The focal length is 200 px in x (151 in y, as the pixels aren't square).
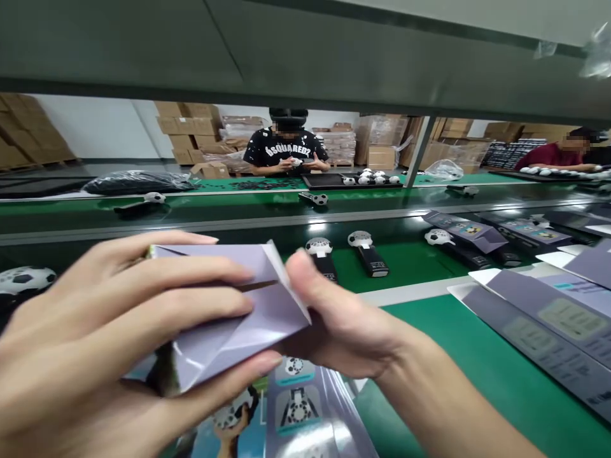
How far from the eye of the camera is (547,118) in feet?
4.97

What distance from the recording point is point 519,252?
1.607 ft

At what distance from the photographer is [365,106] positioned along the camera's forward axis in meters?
0.85

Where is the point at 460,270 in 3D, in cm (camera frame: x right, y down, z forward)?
(36.4, 12.8, 42.5)

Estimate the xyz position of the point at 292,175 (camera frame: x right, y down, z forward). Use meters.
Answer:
(-0.087, -0.511, 1.430)

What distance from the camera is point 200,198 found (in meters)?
1.12

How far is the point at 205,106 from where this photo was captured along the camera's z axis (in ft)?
15.90

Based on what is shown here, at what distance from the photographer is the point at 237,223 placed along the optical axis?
133.1cm

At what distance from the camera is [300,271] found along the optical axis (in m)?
0.10

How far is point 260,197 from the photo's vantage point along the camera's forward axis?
58.00 inches

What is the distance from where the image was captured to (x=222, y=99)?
96.4 cm
